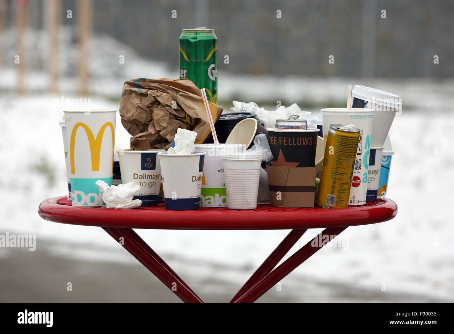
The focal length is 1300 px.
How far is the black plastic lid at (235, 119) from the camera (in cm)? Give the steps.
Endpoints: (217, 120), (255, 118)
Physical size ≈ 6.7 cm
Apparent size = sqrt((255 - 217)^2 + (120 - 118)^2) = 38 px
Distance from the camera = focal length * physical size / apparent size = 1300 * 6.7 / 38 = 229.2 cm
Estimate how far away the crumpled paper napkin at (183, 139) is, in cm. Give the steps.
Endpoints: (167, 150), (194, 150)
Physical size ≈ 4.5 cm
Apparent size = 194 - 167 = 27 px
Distance from the camera = focal length * physical size / apparent size = 1300 * 4.5 / 27 = 216.7 cm
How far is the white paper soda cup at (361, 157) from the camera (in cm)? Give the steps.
Endpoints: (352, 108), (352, 205)
Physical size ≈ 16.4 cm
Apparent size = 205 - 108 = 97 px
Distance from the camera = focal length * physical size / apparent size = 1300 * 16.4 / 97 = 219.8 cm
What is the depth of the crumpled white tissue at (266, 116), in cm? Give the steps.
Endpoints: (231, 108), (300, 111)
Physical size ≈ 12.3 cm
Apparent size = sqrt((300 - 231)^2 + (111 - 108)^2) = 69 px
Distance from the camera = focal length * physical size / apparent size = 1300 * 12.3 / 69 = 231.7 cm
